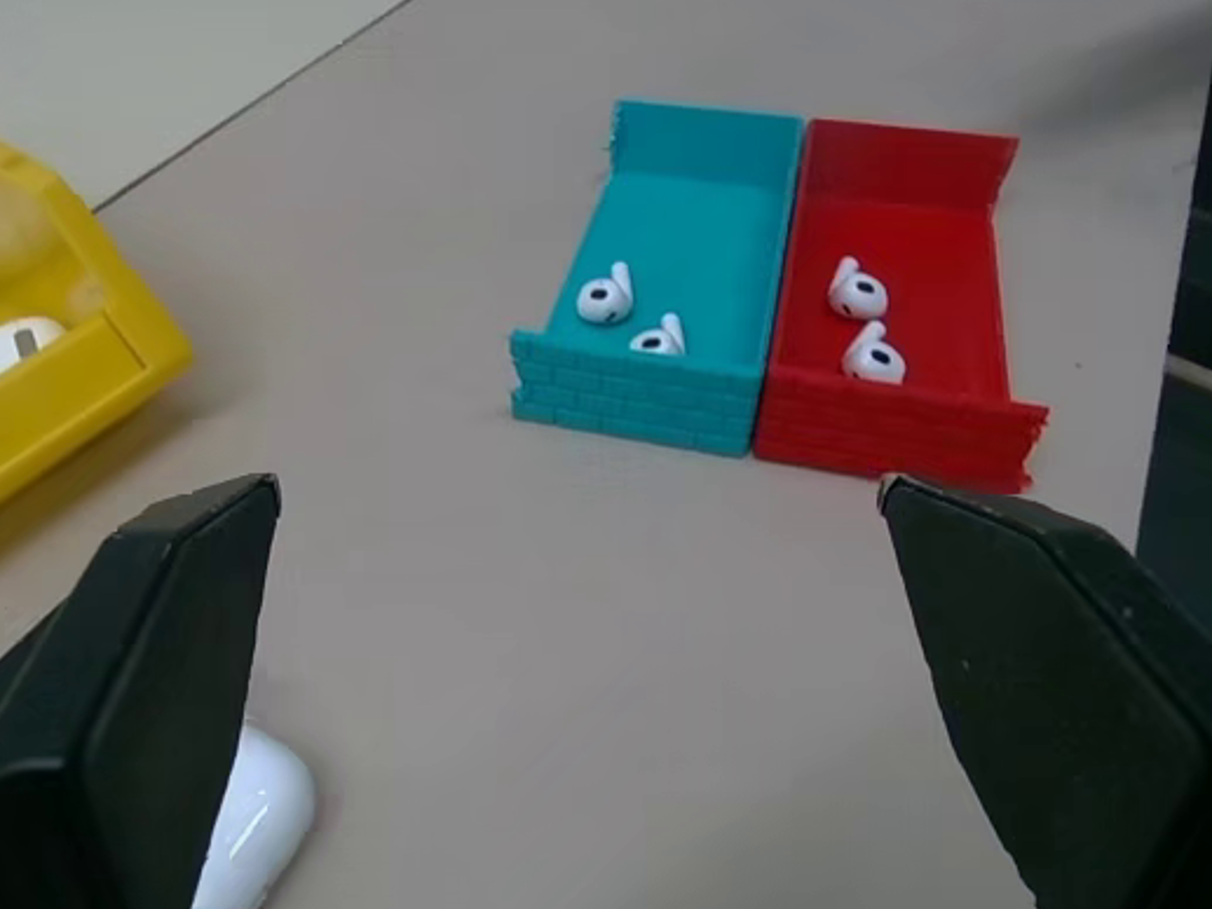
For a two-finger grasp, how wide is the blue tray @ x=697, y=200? 7.1 cm.
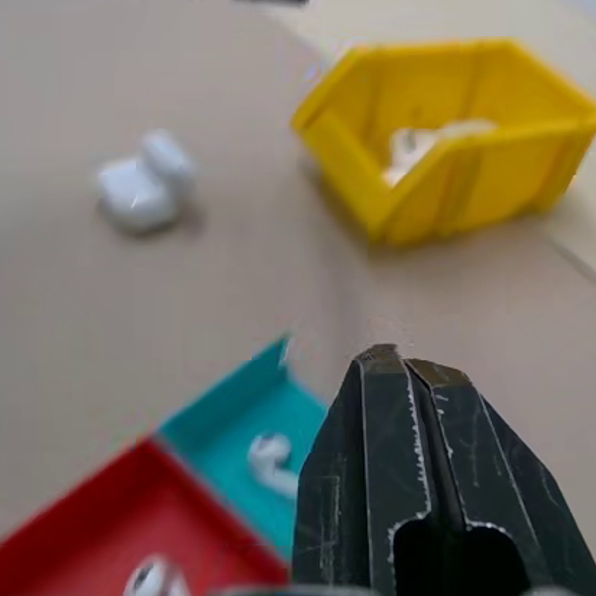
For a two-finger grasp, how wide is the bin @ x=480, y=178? 16.4 cm.
